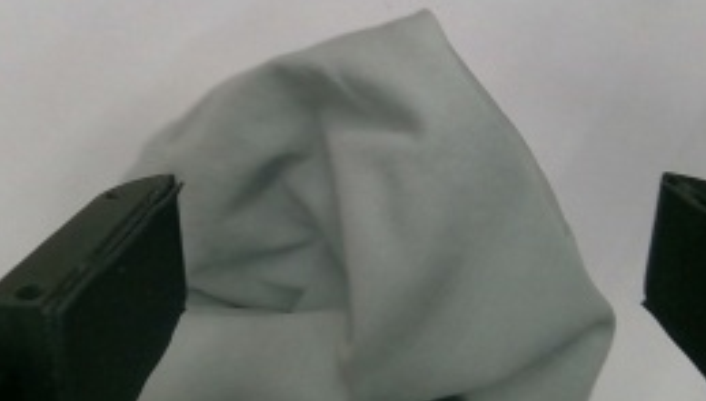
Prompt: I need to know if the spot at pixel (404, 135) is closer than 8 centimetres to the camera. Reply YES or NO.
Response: NO

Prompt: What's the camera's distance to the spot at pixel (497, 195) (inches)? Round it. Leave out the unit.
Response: 6

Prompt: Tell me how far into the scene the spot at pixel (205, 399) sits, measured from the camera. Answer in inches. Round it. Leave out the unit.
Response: 7

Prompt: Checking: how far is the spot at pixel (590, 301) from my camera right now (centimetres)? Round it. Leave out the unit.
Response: 16

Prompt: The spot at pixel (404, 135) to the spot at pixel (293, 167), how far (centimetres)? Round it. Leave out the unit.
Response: 4

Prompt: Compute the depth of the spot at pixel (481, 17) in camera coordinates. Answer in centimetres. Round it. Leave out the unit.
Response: 33

